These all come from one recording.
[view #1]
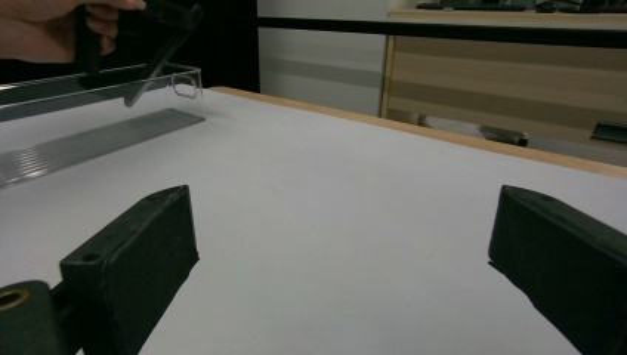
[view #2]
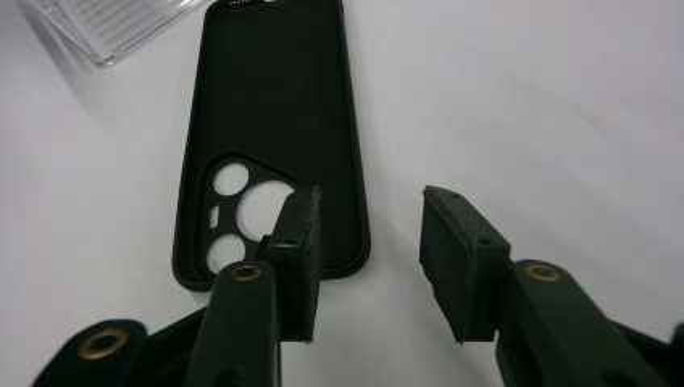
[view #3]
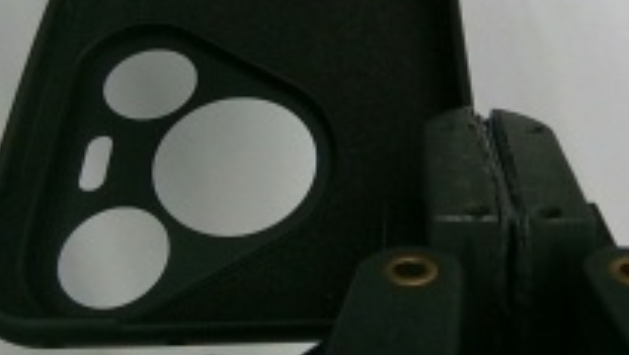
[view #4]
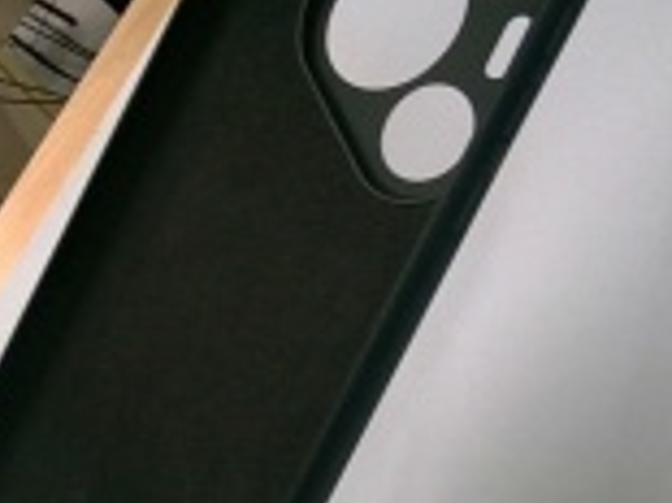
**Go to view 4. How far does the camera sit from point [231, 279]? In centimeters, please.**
Looks like 17.2 centimeters.

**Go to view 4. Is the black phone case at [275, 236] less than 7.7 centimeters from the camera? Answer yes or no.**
no

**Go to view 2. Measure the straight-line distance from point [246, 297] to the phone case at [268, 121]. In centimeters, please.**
12.5 centimeters or so.

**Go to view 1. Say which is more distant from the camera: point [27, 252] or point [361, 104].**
Point [361, 104] sits farther back.

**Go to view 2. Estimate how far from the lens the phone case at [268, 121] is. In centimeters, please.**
Close to 17.4 centimeters.

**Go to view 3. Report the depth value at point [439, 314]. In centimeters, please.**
Close to 6.3 centimeters.

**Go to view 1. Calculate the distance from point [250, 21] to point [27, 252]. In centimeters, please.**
The distance is about 137.6 centimeters.

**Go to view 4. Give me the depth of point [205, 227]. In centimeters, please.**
It's roughly 17.9 centimeters from the lens.

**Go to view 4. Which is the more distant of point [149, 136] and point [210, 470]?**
Point [149, 136] is more distant.

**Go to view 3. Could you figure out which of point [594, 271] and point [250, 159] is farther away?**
That would be point [250, 159].

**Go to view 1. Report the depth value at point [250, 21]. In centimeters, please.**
Roughly 139.4 centimeters from the viewpoint.

